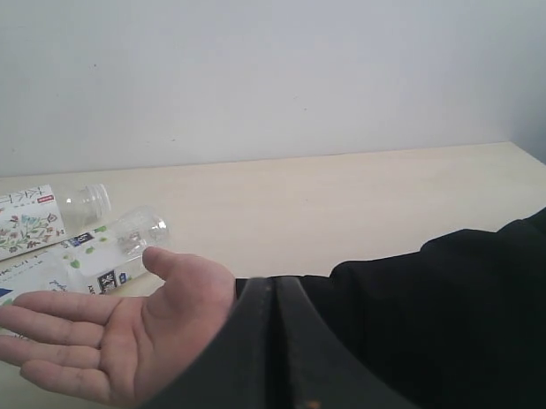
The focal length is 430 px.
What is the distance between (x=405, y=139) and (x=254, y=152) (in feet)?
0.744

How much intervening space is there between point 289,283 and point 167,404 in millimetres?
54

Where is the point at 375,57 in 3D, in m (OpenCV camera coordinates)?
(0.134, -0.191, 0.565)

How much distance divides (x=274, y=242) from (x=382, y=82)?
286 mm

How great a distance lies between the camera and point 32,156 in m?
0.580

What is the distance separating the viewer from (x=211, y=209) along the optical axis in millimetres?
511

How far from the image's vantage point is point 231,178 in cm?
57.7

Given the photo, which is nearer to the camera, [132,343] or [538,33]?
[132,343]

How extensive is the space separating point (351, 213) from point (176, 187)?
22.4 centimetres

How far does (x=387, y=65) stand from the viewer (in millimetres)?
574

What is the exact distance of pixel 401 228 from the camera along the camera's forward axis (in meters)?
0.471

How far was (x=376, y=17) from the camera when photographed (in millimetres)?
533

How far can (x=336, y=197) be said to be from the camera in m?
0.533

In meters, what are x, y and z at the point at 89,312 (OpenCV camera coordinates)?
(-0.106, 0.062, 0.255)

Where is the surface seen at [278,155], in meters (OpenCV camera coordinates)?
(0.008, -0.071, 0.631)

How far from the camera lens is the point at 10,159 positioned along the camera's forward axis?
1.899ft

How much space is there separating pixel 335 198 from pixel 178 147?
229 millimetres

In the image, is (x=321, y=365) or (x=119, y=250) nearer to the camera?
(x=321, y=365)

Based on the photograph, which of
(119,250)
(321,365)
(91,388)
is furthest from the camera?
(119,250)

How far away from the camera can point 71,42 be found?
1.649ft

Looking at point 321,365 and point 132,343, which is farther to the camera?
point 132,343

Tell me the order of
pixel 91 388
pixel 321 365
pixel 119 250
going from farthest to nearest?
1. pixel 119 250
2. pixel 91 388
3. pixel 321 365

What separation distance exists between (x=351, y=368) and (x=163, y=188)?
1.670ft
